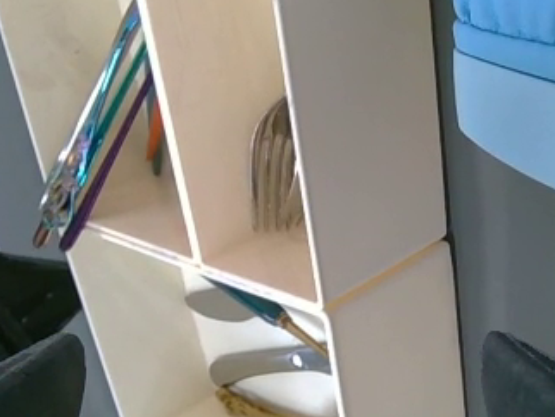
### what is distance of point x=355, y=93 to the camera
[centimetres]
22cm

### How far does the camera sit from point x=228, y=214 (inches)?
11in

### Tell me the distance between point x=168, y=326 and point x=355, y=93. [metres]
0.27m

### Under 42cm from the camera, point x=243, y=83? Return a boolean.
true

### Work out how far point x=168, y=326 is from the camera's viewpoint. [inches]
17in

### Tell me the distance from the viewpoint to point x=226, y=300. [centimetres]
41cm

